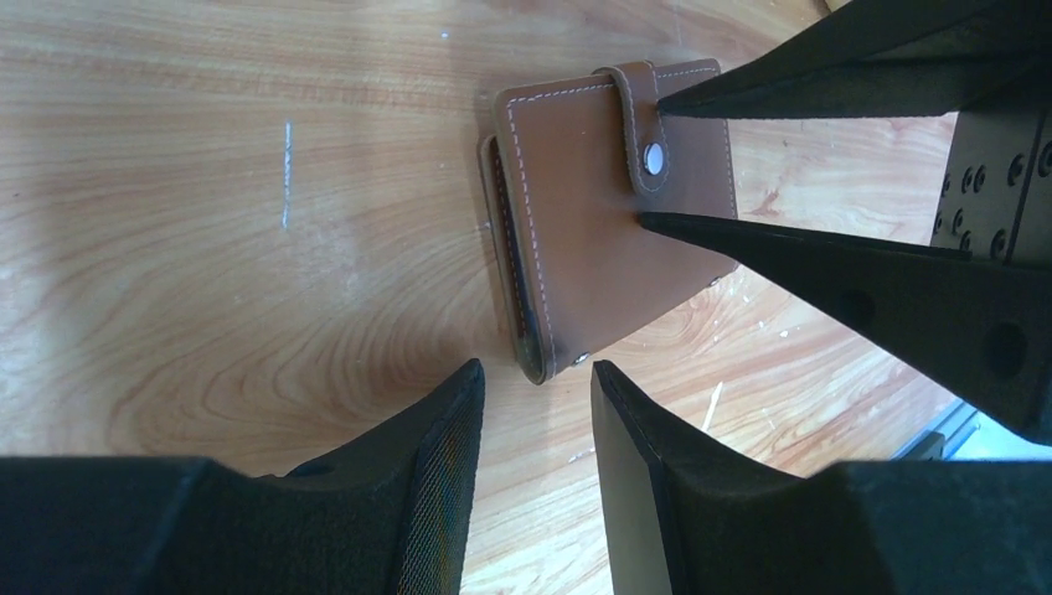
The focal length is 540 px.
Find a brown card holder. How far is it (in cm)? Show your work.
Pixel: (597, 275)
Edge pixels: (592, 76), (637, 329)
Apparent span = sqrt((637 - 592)^2 + (329 - 76)^2) = 257 px
Actual span: about 7.7 cm
Depth = focal length * actual span / apparent span = 540 * 7.7 / 257 = 16.2 cm
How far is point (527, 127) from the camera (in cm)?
13.9
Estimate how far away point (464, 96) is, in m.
0.138
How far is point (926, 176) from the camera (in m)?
0.385
